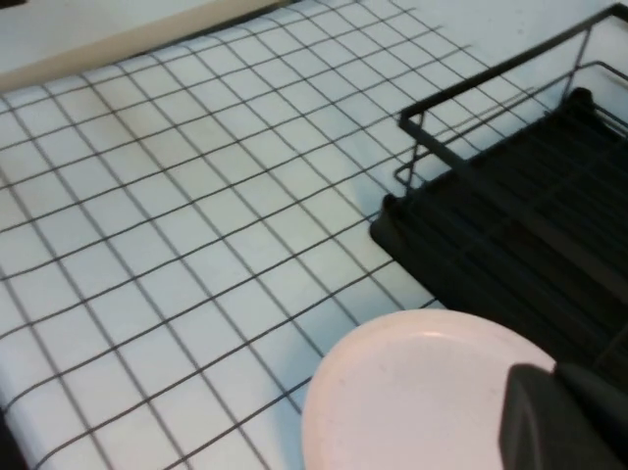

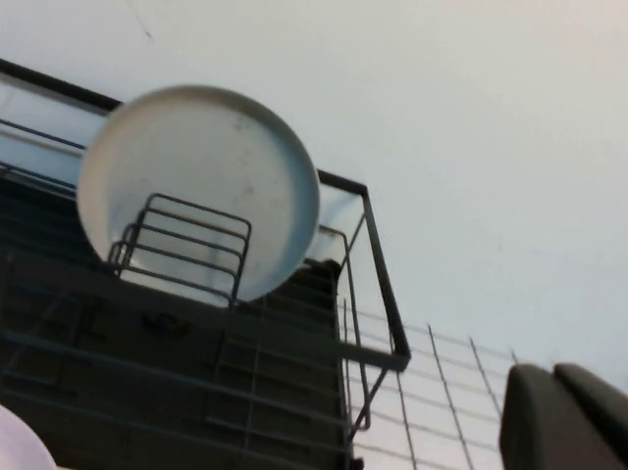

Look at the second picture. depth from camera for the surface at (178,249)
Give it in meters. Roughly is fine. 0.44
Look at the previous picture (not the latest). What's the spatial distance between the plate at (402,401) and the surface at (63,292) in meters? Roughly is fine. 0.25
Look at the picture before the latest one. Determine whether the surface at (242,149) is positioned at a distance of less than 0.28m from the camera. No
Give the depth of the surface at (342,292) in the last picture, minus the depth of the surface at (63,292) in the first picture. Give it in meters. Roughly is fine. 0.10
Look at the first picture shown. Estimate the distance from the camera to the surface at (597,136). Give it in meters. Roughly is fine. 0.58
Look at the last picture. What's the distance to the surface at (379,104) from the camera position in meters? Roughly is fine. 0.48
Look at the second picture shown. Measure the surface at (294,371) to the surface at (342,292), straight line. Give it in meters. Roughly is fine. 0.13
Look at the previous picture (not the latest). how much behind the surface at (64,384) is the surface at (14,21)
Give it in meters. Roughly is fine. 0.20
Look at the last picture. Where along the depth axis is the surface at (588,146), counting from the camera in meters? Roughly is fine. 0.48
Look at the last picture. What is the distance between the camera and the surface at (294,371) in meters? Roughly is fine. 0.41
